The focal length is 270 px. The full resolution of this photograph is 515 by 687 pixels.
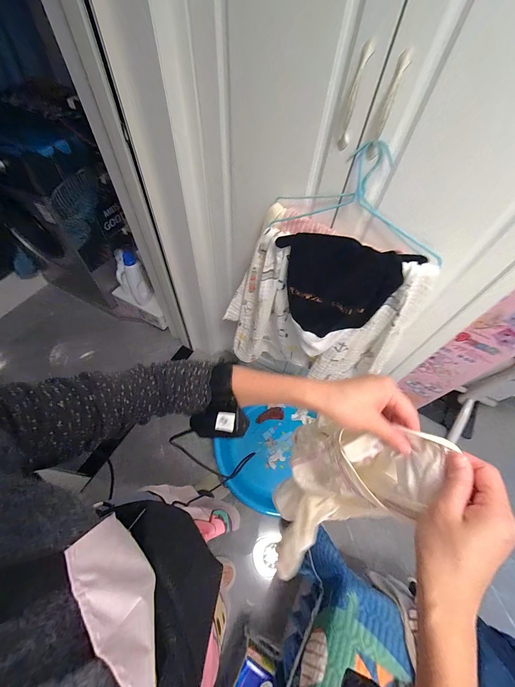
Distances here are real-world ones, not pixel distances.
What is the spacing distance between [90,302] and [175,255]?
0.746m

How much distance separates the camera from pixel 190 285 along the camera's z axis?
4.739ft

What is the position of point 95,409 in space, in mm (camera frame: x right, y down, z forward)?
(-158, 64, 259)

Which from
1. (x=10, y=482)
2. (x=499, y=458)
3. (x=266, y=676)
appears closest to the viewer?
(x=10, y=482)

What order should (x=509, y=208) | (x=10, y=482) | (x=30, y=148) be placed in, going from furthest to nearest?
(x=30, y=148) → (x=509, y=208) → (x=10, y=482)

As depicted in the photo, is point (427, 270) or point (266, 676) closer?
point (427, 270)

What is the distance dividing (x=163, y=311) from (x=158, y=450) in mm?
738

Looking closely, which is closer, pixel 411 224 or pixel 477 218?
pixel 477 218

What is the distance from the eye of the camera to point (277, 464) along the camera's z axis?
49.22 inches

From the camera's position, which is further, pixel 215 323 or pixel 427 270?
pixel 215 323

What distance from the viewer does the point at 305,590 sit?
0.925 meters

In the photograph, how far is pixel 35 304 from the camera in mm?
1674

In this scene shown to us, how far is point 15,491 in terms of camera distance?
0.182 m

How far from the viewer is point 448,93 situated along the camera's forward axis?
17.11 inches

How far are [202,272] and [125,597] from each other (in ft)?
4.485

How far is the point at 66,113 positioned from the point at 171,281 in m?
0.708

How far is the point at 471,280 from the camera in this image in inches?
24.46

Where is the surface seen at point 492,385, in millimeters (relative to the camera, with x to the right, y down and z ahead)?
(1098, 198, 1244)

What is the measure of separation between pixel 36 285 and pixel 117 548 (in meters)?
1.919

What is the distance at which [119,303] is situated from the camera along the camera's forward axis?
4.977ft

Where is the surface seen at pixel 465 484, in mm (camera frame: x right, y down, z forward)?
(177, 120, 227)

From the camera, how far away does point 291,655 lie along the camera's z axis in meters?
0.795

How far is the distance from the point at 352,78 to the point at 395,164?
0.554ft
